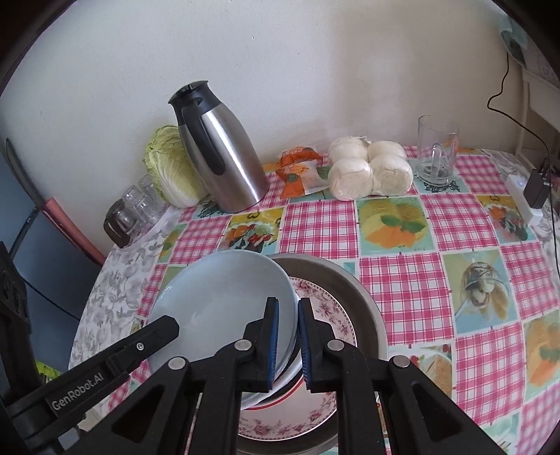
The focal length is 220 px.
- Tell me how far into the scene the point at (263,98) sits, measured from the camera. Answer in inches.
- 16.4 inches.
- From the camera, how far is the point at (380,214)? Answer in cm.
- 31.7 centimeters, roughly.
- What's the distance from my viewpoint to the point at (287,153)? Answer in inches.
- About 17.2 inches.
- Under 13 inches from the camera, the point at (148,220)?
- No.
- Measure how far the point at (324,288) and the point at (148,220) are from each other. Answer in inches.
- approx 20.5 inches
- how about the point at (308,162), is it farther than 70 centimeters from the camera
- No.
